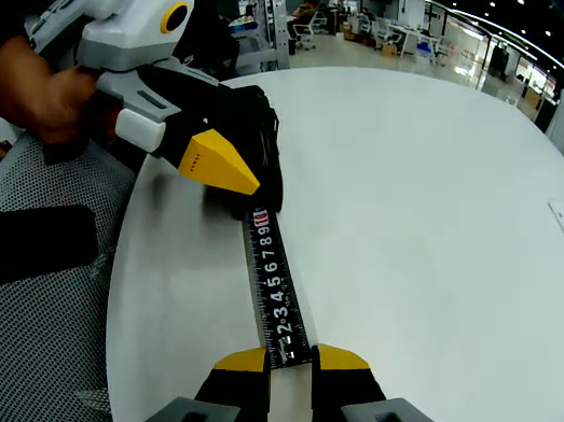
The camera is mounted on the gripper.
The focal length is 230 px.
Input: Tell me the distance from the camera to the tape measure at 278,312.
A: 12 cm B: 40 cm C: 6 cm D: 22 cm
Output: A: 12 cm
Input: Does the tape measure at 278,312 measure less than 4.6 cm from side to side?
A: No B: Yes
Output: B: Yes
